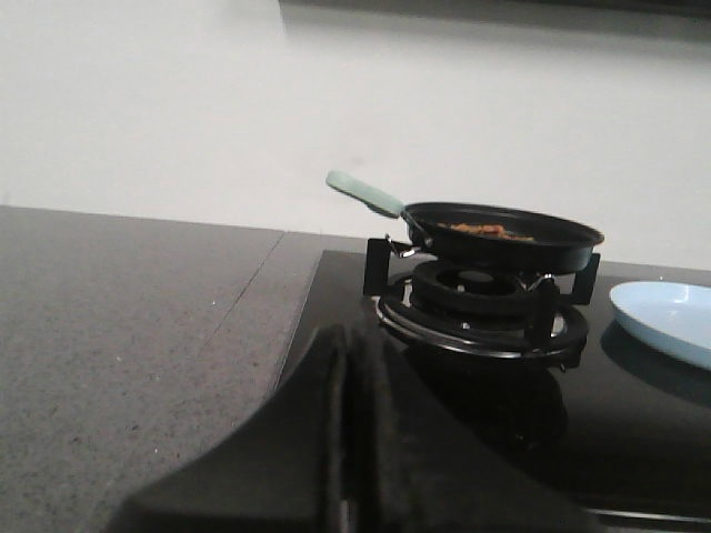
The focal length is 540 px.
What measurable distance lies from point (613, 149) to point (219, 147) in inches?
20.43

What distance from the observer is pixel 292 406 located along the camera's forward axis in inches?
3.26

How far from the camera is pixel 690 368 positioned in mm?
418

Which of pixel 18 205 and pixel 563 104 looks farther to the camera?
pixel 18 205

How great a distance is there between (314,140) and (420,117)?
14.2cm

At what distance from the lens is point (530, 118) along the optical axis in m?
0.71

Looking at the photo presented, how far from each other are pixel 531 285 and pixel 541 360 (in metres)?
0.06

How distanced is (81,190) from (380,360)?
0.75 metres

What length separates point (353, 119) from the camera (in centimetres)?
71.5

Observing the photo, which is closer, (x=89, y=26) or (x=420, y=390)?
(x=420, y=390)

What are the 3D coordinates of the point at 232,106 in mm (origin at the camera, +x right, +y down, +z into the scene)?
(-161, -177, 713)

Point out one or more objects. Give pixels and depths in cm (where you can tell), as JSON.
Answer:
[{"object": "meat", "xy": [486, 231]}, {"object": "plate", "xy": [667, 318], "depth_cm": 50.8}, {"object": "black frying pan", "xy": [507, 235]}]

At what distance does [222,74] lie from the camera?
0.70 metres

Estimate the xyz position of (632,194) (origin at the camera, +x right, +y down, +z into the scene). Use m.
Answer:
(0.368, -0.063, 0.732)

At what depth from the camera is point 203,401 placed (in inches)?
12.64

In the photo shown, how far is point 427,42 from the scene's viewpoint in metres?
0.69

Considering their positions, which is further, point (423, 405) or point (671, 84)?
point (671, 84)

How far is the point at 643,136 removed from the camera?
0.71 metres
